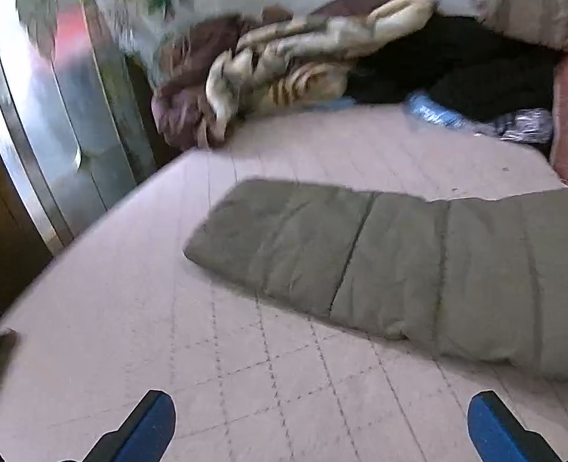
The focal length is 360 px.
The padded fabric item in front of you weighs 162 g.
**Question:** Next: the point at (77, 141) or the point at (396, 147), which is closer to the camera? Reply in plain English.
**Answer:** the point at (396, 147)

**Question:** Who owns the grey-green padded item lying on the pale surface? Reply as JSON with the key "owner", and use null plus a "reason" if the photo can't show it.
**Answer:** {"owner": null, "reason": "The photo can't show who owns it."}

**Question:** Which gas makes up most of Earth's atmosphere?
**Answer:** Nitrogen

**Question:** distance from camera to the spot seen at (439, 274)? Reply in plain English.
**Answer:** The spot seen at (439, 274) sits about 23.4 cm away.

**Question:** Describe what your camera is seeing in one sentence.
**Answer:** A grey-green padded fabric item with stitched seams lies on a pale quilted surface, with a pile of crumpled fabrics in the background and two dark blue gripper tips at the bottom edge.

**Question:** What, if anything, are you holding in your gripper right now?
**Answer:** Nothing

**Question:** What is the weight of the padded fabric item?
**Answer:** 162 g

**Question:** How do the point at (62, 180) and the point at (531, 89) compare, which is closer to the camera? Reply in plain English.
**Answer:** It's the point at (531, 89).

